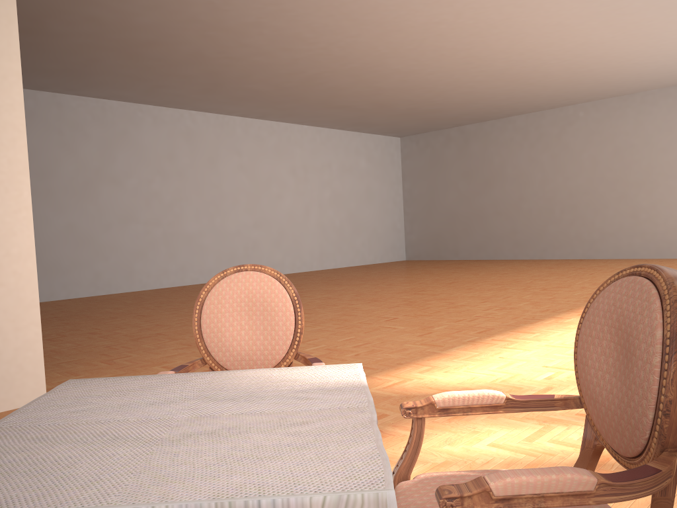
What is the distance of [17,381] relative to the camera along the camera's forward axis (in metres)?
3.79

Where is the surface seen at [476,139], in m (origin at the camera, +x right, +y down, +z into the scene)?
(4.04, -3.55, 17.18)

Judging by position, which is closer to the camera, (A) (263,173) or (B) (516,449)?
(B) (516,449)

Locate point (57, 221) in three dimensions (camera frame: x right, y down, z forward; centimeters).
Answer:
(-543, -77, 1135)

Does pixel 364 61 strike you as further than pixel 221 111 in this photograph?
No

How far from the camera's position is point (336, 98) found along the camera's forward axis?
42.9ft

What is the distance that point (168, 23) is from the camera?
26.3 feet

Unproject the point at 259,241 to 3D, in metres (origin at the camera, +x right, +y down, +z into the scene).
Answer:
(-2.01, -0.49, 14.91)

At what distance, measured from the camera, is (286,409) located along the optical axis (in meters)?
1.18

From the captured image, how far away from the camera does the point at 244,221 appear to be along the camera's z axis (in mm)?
14580

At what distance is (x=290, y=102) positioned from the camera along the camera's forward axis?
519 inches

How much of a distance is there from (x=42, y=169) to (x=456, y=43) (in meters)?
7.93

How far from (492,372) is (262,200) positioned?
11.6 m

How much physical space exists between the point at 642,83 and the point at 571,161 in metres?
2.71

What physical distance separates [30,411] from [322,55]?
9.36 m

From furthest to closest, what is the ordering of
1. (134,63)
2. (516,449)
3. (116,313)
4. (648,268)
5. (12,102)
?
(134,63), (116,313), (12,102), (516,449), (648,268)

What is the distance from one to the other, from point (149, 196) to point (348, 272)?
5200 mm

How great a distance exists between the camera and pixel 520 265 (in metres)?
14.2

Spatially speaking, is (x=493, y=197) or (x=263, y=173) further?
(x=493, y=197)

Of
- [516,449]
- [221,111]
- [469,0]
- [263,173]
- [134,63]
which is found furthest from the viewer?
[263,173]

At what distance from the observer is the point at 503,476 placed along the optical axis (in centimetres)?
94

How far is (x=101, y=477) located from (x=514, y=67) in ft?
38.3

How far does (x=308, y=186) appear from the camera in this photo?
16145 mm
